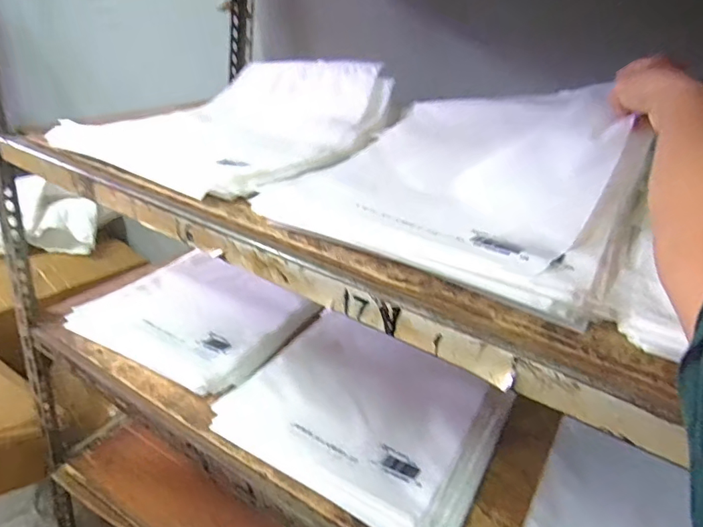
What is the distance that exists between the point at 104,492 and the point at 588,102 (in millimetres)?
1001

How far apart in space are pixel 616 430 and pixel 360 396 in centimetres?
43.5

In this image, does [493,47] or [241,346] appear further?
[493,47]

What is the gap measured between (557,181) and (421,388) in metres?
0.361

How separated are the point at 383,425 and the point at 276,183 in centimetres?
36.6

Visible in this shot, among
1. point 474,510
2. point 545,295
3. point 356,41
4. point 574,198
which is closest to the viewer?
point 545,295

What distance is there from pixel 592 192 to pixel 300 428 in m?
0.456

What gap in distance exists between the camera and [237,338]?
2.556ft

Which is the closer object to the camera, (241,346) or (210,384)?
(210,384)

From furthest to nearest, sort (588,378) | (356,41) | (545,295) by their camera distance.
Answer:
(356,41), (545,295), (588,378)

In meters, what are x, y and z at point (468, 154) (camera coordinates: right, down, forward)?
(0.149, -0.140, 0.602)

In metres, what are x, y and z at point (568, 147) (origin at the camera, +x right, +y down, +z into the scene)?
(0.246, -0.132, 0.535)

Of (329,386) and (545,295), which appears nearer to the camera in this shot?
(545,295)

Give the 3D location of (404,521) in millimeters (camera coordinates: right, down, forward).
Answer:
(58, 284, 520)

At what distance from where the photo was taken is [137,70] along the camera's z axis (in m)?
1.540

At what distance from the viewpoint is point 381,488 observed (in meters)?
0.560

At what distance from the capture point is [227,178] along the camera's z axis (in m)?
0.526

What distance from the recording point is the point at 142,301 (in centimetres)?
84.9

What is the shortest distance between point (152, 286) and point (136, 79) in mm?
995

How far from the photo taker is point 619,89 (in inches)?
19.49

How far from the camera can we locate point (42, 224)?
1.318 metres

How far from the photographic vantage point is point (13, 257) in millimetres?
758

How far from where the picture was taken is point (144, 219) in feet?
1.733
